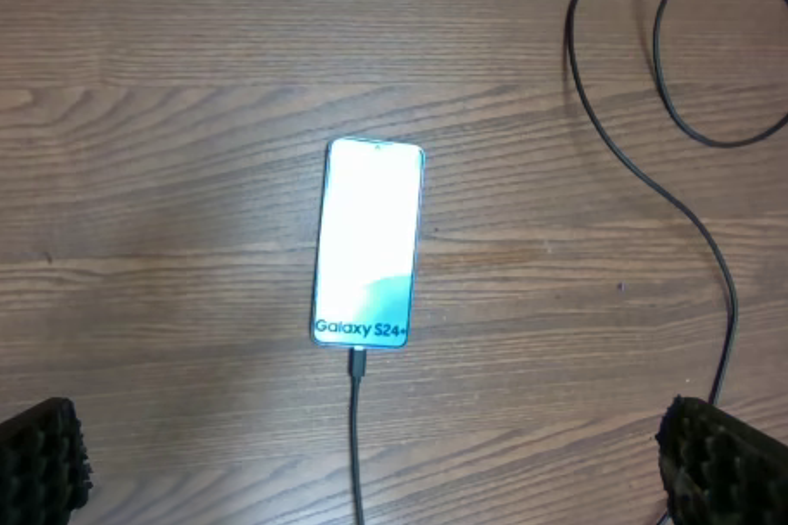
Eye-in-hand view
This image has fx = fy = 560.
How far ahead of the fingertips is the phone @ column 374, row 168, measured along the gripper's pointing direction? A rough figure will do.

34 cm

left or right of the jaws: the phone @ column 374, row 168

right

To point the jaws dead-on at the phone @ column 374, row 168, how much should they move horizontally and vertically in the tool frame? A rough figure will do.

right by 2 cm, down by 7 cm

